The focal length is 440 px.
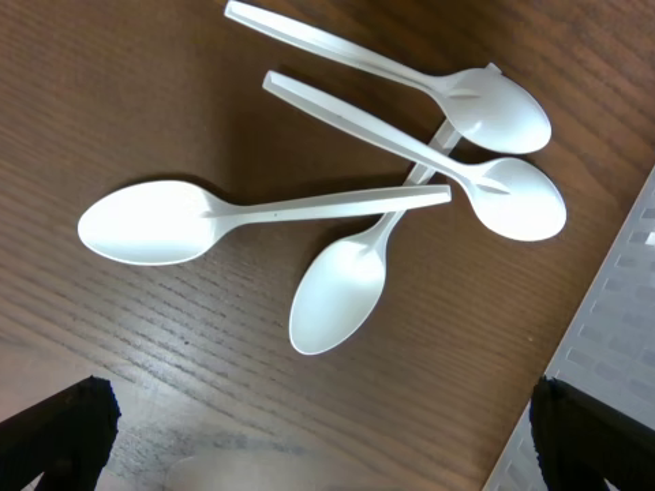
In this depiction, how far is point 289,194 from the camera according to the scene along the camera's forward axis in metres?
0.213

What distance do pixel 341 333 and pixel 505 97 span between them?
0.138 metres

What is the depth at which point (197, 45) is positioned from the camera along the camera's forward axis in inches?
7.88

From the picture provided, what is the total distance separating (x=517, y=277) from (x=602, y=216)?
0.057 meters

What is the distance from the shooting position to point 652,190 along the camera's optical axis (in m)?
0.231

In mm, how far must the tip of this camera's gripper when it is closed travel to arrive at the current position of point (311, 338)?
115

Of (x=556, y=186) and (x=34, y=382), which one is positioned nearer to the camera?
(x=34, y=382)

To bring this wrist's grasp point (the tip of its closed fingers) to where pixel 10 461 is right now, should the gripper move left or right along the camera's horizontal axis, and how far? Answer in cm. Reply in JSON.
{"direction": "left", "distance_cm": 4.4}

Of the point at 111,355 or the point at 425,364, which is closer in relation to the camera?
the point at 111,355

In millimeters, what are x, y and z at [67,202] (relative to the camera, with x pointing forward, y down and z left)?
(199, -20, 119)

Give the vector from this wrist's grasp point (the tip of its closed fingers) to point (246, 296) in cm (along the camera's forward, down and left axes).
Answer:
(12.0, -0.9, 3.7)

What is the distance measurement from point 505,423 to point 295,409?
0.116m

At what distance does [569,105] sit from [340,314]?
0.159 metres

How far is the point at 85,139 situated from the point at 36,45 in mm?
45

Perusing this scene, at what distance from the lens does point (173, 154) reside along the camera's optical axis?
20.4 cm

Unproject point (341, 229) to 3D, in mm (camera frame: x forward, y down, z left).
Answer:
(218, -8, -7)

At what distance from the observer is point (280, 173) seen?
211 mm

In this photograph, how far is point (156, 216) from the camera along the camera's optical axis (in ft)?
0.641

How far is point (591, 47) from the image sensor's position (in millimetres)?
227

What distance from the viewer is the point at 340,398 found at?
227mm

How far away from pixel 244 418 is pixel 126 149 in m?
0.142

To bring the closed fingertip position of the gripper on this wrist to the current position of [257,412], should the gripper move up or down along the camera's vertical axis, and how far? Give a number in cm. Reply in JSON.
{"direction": "down", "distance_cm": 5.0}

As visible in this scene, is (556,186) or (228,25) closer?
(228,25)

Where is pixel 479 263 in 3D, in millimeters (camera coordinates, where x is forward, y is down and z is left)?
(230, 10, -78)

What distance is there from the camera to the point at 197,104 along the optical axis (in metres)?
0.203
